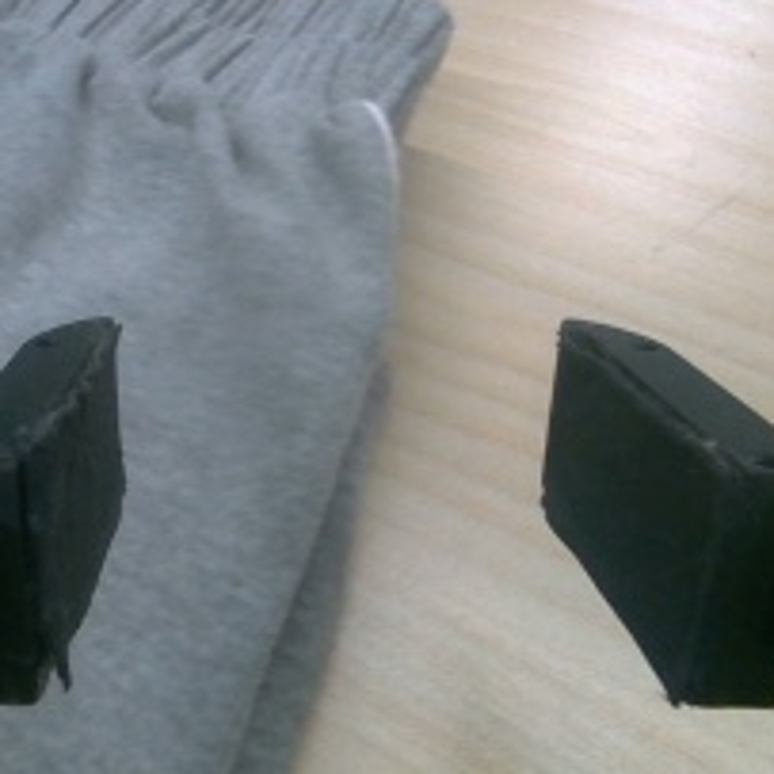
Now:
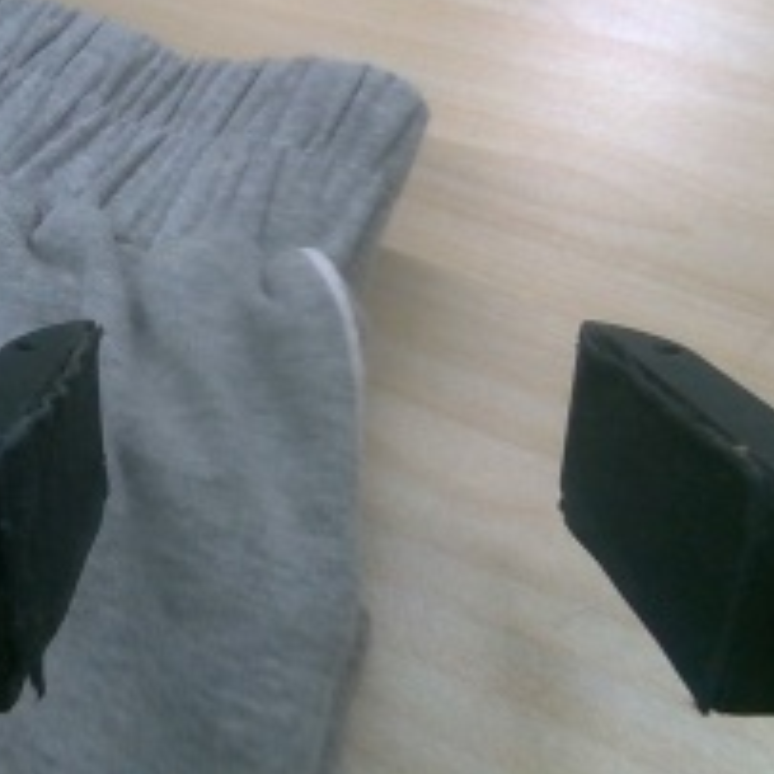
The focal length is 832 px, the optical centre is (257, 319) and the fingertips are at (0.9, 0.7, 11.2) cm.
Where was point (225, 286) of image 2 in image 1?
[301, 125]
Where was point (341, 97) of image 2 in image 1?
[389, 6]
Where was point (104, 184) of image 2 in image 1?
[207, 69]
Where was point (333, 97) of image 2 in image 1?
[384, 6]
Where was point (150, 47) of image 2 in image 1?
out of view
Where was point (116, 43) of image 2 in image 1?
out of view
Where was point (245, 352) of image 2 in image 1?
[316, 166]
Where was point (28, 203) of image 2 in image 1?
[149, 79]
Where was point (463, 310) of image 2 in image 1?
[471, 191]
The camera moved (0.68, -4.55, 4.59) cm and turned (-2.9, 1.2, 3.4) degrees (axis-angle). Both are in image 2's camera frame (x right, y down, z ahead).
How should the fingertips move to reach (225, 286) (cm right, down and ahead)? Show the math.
Match in image 1: (301, 125)
Lens distortion: small
With the camera's turn undone = (301, 125) rotated by (2.9, -1.2, -3.4) degrees = (271, 78)
Parallax in y = 78 - 286 = -208 px
Pixels from centre = 78 - 319 = -241 px
Depth = (focal length · move down - pixels from centre · move ahead) / parallax = (832 · (-4.55) - (-241) · 4.59) / (-208) = (-3785.6 - (-1106.19)) / (-208) = -2679.41 / (-208) = 12.9 cm
Right of the camera = (x - centre x) · depth / focal length = (225 - 257) · 12.9 / 832 = -0.5 cm
Down from the camera = (y - centre y) · depth / focal length = (286 - 319) · 12.9 / 832 = -0.5 cm
Offset = (right, down, depth) - fingertips = (-0.5, -0.5, 12.9) - (0.9, 0.7, 11.2) = (-1.4, -1.2, 1.7) cm
If I closed now, would that point be between the fingertips? no
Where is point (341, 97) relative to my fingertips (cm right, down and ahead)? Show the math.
Match in image 1: (389, 6)
Lens distortion: small
With the camera's turn undone = (389, 6) rotated by (2.9, -1.2, -3.4) degrees = (353, -49)
Parallax in y = -49 - 97 = -146 px
Pixels from centre = -49 - 319 = -368 px
Depth = (focal length · move down - pixels from centre · move ahead) / parallax = (832 · (-4.55) - (-368) · 4.59) / (-146) = (-3785.6 - (-1689.12)) / (-146) = -2096.48 / (-146) = 14.4 cm
Right of the camera = (x - centre x) · depth / focal length = (341 - 257) · 14.4 / 832 = 1.5 cm
Down from the camera = (y - centre y) · depth / focal length = (97 - 319) · 14.4 / 832 = -3.8 cm
Offset = (right, down, depth) - fingertips = (1.5, -3.8, 14.4) - (0.9, 0.7, 11.2) = (0.6, -4.5, 3.2) cm
If I closed now, would that point be between the fingertips? no
